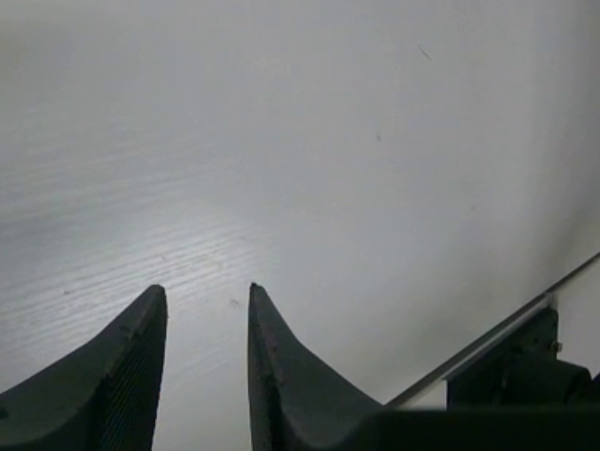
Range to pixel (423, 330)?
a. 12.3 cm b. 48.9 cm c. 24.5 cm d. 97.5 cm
b
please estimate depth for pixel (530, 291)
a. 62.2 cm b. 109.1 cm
a
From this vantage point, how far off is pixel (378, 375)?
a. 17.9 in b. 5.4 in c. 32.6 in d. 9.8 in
a
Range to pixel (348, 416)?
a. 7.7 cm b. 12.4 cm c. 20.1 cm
a
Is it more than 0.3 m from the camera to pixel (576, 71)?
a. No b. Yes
b
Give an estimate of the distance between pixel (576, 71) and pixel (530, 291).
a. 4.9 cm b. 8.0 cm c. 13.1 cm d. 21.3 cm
d
